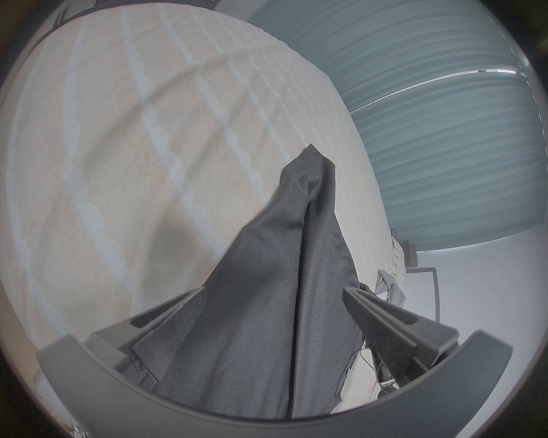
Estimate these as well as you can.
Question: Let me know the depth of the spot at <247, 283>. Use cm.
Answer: approx. 12.9 cm

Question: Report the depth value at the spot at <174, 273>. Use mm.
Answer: approx. 97 mm

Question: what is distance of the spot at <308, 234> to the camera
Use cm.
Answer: approx. 20.1 cm

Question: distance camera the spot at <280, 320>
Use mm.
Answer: approx. 149 mm

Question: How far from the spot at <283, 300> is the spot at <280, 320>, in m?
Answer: approx. 0.025 m

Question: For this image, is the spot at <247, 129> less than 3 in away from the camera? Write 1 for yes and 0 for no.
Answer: 0

